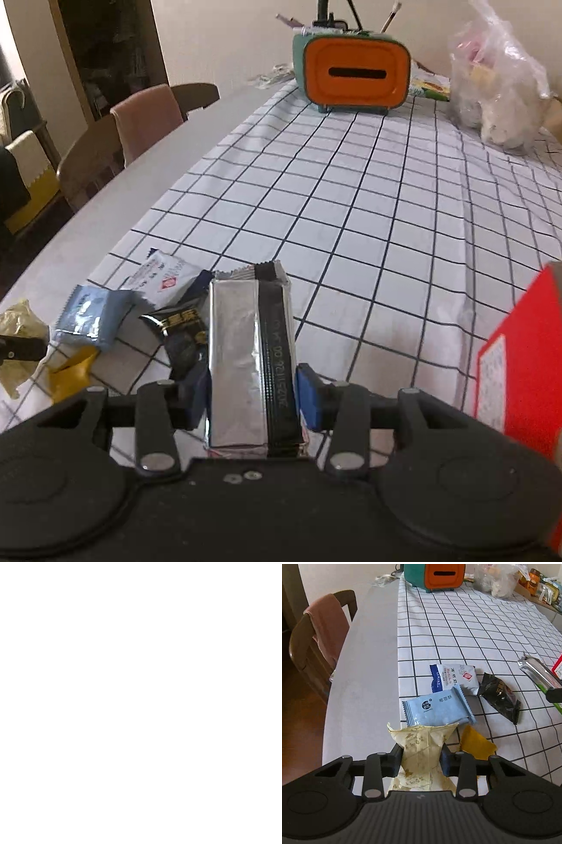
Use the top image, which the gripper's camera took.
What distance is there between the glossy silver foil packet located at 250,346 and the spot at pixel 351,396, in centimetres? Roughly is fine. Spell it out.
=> Six centimetres
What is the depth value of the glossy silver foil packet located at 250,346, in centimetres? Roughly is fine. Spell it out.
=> Thirteen centimetres
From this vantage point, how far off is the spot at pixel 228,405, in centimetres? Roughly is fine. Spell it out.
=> Twelve centimetres
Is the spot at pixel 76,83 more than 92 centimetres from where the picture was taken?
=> Yes
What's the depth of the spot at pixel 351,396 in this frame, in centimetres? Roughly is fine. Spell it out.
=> Nine centimetres
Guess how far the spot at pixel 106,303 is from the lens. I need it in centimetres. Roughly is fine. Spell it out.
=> Twenty-three centimetres
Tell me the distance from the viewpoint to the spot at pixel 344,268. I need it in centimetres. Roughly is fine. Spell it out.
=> Twenty-eight centimetres
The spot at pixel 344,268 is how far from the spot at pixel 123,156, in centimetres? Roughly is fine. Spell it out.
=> Fifty-eight centimetres
